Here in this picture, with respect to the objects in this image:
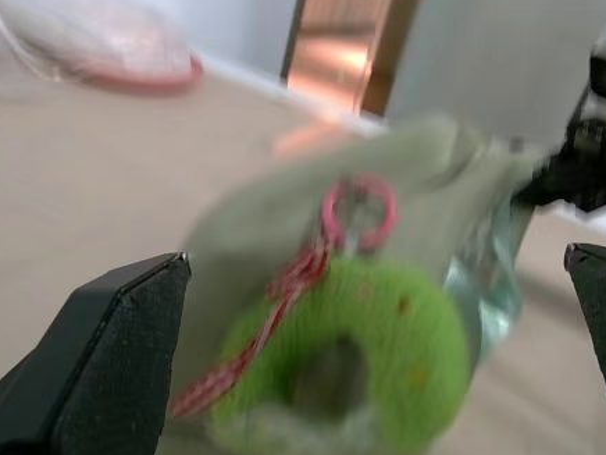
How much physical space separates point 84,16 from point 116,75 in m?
0.085

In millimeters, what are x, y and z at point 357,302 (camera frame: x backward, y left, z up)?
(-150, -15, -21)

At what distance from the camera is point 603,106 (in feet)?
1.098

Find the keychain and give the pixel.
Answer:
(345, 372)

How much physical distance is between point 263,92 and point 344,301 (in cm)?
72.5

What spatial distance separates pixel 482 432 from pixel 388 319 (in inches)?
8.00

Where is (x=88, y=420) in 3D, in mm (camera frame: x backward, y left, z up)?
(-64, 25, -22)

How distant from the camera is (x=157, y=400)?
0.276 ft

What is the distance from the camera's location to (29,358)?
2.63 inches

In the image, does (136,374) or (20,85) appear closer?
(136,374)

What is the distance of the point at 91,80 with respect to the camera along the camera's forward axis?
0.678 m

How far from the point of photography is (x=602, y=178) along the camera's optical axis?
0.333 meters

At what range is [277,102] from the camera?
816mm

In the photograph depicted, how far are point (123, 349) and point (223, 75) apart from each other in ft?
2.719

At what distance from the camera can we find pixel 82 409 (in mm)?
63

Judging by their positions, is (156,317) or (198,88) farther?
(198,88)

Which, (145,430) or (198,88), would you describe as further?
(198,88)

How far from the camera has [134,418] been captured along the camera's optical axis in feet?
0.248
